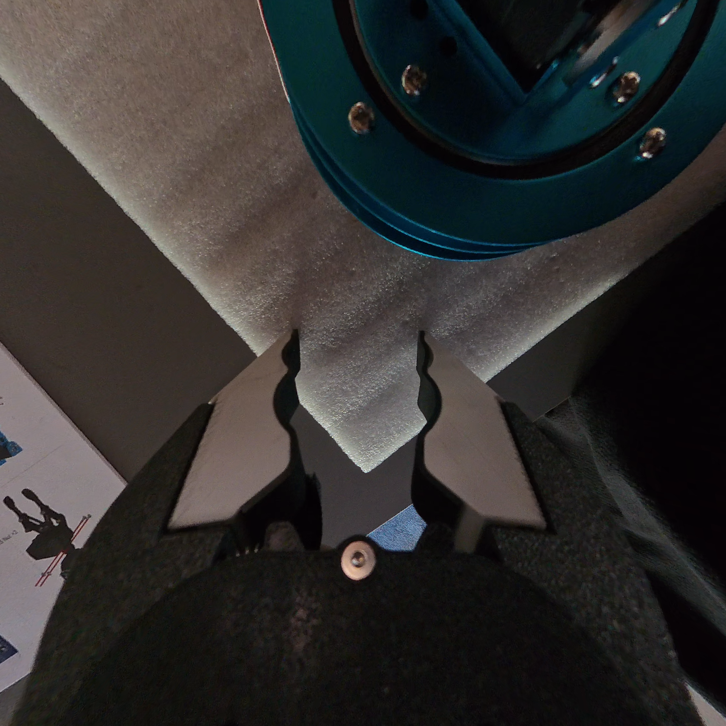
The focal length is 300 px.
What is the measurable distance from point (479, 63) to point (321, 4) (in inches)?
1.47

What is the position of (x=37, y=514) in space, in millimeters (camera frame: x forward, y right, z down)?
(171, -182, 85)

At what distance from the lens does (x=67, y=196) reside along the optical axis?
0.141 meters

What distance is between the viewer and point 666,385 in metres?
0.151

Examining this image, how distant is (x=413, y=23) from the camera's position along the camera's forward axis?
68 mm

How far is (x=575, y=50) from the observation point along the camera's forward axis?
6.0 centimetres

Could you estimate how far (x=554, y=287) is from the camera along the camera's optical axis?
0.501 ft

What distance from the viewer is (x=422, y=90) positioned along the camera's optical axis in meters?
0.070

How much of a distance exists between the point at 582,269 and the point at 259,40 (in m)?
0.179

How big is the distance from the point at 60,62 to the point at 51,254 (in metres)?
0.080

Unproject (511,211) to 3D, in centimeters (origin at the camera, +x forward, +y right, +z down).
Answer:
(7.8, 3.8, -3.9)

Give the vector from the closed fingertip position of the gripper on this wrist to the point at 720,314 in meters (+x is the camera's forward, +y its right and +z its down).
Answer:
(0.001, 0.180, -0.010)

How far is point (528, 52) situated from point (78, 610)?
0.425ft

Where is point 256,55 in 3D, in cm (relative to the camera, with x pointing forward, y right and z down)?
(13.0, -4.5, -13.1)

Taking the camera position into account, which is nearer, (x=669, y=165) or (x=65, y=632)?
(x=65, y=632)

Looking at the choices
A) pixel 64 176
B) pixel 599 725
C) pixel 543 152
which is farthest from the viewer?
pixel 64 176

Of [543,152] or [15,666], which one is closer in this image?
[543,152]

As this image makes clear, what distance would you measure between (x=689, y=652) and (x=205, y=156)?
0.348 m

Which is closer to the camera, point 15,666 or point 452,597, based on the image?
point 452,597

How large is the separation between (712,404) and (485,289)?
0.364 feet

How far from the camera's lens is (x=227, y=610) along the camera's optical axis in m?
0.046

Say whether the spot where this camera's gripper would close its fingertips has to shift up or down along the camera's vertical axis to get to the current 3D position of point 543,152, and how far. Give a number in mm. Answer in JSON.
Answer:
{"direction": "up", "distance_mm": 37}

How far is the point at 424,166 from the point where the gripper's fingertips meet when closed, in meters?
0.086

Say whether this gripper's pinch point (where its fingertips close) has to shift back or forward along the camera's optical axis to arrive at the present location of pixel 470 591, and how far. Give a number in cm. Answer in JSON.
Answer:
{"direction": "back", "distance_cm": 10.5}

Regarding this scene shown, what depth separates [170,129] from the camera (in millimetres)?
135

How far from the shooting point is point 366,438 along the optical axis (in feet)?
0.543

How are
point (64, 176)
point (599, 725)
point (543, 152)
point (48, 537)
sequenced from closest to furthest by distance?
point (599, 725) < point (543, 152) < point (64, 176) < point (48, 537)
